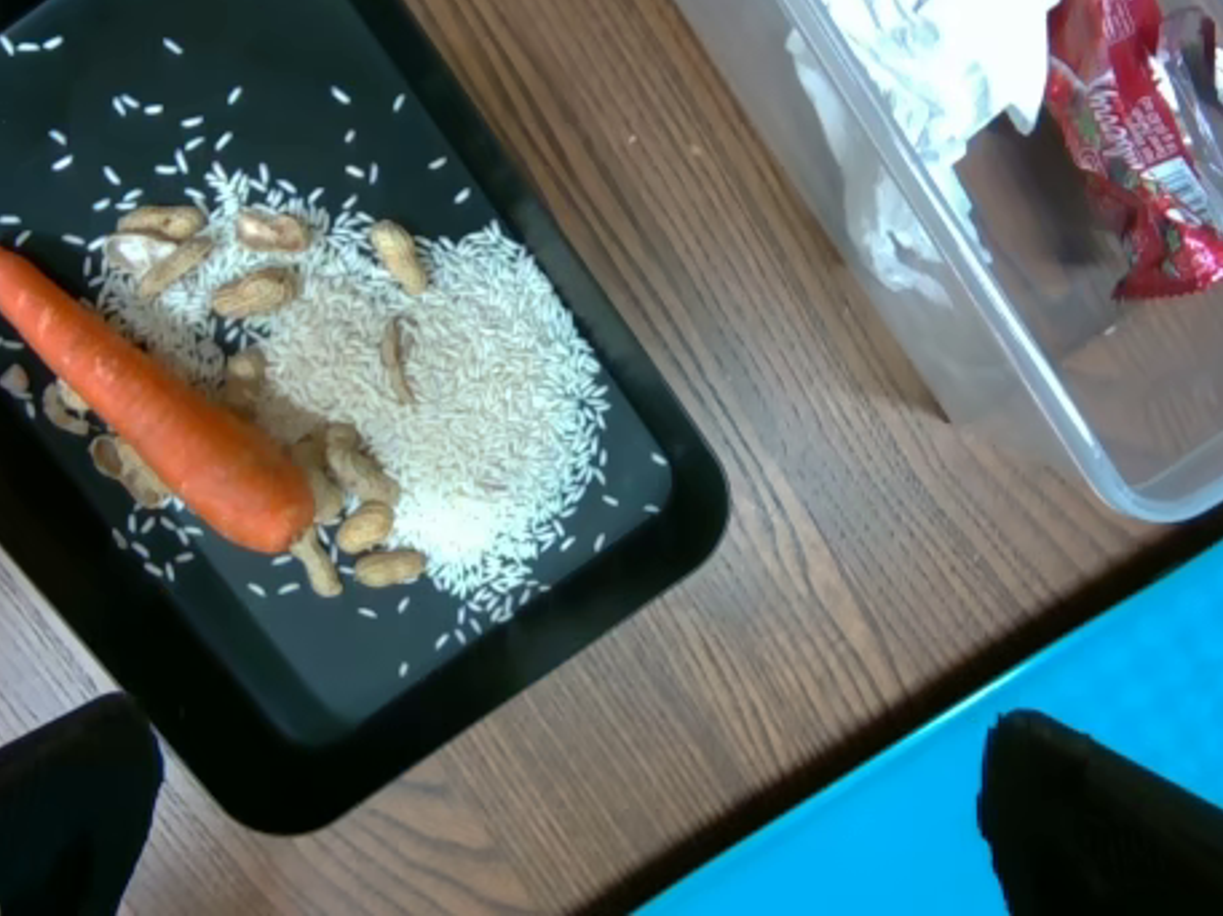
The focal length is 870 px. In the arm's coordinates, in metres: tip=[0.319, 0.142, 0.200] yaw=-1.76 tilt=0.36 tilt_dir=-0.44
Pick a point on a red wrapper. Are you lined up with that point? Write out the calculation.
Red wrapper: at (1173, 218)
Where the gripper would land: (515, 472)
Offset right in the picture ≈ 0.183 m
Offset up in the picture ≈ 0.082 m
Picture right, in the arm's axes = (cos(yaw), sin(yaw)) = (cos(-1.76), sin(-1.76)) = (-0.188, -0.982)
Picture up, in the arm's axes = (-sin(yaw), cos(yaw)) = (0.982, -0.188)
Move = offset right · picture right + offset up · picture up = 0.183 · (-0.188, -0.982) + 0.082 · (0.982, -0.188) = (0.046, -0.195) m
Target = tip + move = (0.319, 0.142) + (0.046, -0.195) = (0.365, -0.053) m
Distance to move = √(0.046² + (-0.195)²) = 0.200 m
Lined up (within 0.02 m)? 0.200 ≥ 0.02, so no
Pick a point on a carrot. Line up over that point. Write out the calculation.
Carrot: at (228, 472)
Where the gripper would land: (515, 472)
Offset right in the picture ≈ -0.087 m
Offset up in the picture ≈ 0.004 m
Picture right, in the arm's axes = (cos(yaw), sin(yaw)) = (cos(-1.76), sin(-1.76)) = (-0.188, -0.982)
Picture up, in the arm's axes = (-sin(yaw), cos(yaw)) = (0.982, -0.188)
Move = offset right · picture right + offset up · picture up = -0.087 · (-0.188, -0.982) + 0.004 · (0.982, -0.188) = (0.020, 0.085) m
Target = tip + move = (0.319, 0.142) + (0.020, 0.085) = (0.339, 0.227) m
Distance to move = √(0.020² + 0.085²) = 0.087 m
Lined up to begin with (within 0.02 m)? 0.087 ≥ 0.02, so no
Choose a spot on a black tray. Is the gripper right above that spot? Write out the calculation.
Black tray: at (293, 753)
Where the gripper would land: (515, 472)
Offset right in the picture ≈ -0.078 m
Offset up in the picture ≈ -0.100 m
Picture right, in the arm's axes = (cos(yaw), sin(yaw)) = (cos(-1.76), sin(-1.76)) = (-0.188, -0.982)
Picture up, in the arm's axes = (-sin(yaw), cos(yaw)) = (0.982, -0.188)
Move = offset right · picture right + offset up · picture up = -0.078 · (-0.188, -0.982) + (-0.100) · (0.982, -0.188) = (-0.084, 0.095) m
Target = tip + move = (0.319, 0.142) + (-0.084, 0.095) = (0.235, 0.237) m
Distance to move = √((-0.084)² + 0.095²) = 0.127 m
Lined up (within 0.02 m)? 0.127 ≥ 0.02, so no
